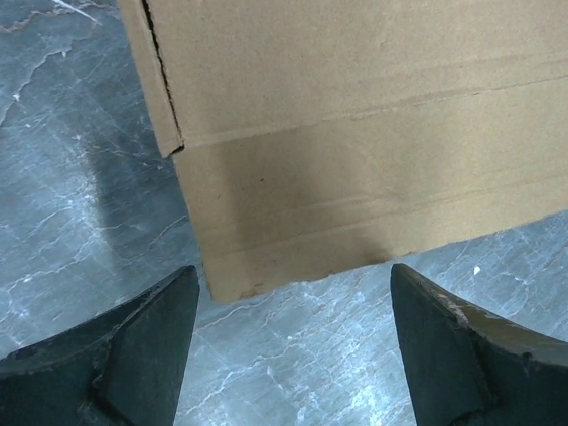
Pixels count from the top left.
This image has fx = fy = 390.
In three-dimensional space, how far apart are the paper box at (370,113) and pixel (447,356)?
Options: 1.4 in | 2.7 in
2.7 in

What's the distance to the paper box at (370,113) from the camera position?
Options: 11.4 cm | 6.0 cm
11.4 cm

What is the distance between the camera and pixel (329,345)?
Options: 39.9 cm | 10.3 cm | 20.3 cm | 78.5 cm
20.3 cm

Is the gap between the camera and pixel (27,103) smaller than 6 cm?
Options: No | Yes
No

